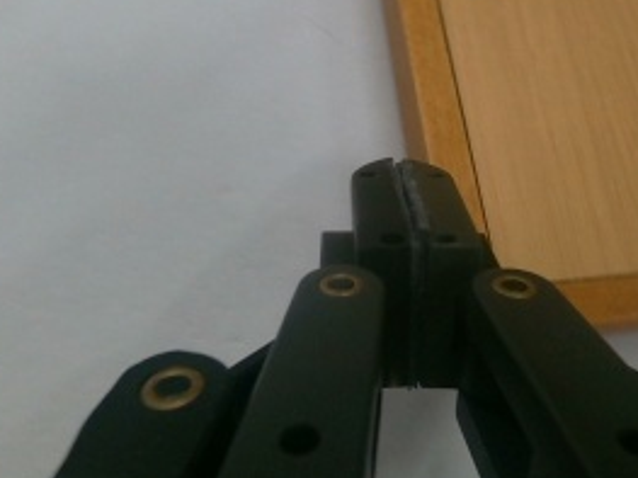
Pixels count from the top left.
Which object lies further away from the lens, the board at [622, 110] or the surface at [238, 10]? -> The surface at [238, 10] is farther.
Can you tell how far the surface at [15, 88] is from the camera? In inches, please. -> Roughly 5.4 in.
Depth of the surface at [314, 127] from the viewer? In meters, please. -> It's 0.136 m away.
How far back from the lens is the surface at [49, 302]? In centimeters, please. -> Close to 11.8 cm.
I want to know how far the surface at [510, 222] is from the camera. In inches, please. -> Close to 4.3 in.
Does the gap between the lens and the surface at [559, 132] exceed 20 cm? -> no
